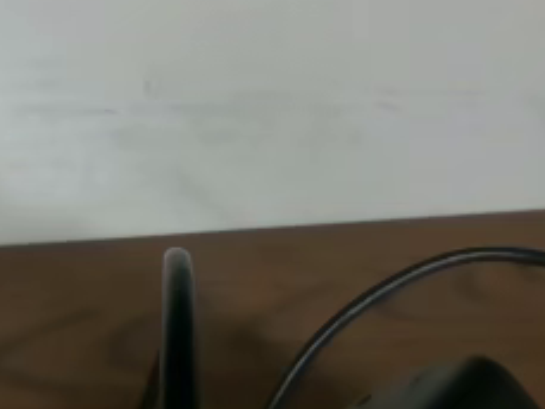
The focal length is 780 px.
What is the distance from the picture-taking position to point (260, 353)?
608mm

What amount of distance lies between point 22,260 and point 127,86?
0.576ft

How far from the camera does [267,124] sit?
1.961ft

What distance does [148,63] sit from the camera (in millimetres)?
511

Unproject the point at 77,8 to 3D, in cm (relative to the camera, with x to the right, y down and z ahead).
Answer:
(-11.8, -11.8, 46.0)

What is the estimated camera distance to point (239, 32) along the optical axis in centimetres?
51.8

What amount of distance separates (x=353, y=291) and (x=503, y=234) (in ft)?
0.644

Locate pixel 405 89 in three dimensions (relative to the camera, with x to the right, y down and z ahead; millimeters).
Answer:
(100, -88, 616)

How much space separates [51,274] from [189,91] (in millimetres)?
185

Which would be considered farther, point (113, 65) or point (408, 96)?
point (408, 96)

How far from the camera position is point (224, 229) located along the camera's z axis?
68.1 cm

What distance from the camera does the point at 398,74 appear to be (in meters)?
0.601

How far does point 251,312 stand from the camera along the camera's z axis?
633mm

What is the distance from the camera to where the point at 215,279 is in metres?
0.644

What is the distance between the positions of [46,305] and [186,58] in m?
0.217

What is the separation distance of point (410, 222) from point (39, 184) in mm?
365

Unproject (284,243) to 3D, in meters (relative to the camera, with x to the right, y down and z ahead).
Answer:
(0.008, 0.036, 0.693)

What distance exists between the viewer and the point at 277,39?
0.532m

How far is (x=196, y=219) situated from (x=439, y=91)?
0.222 m
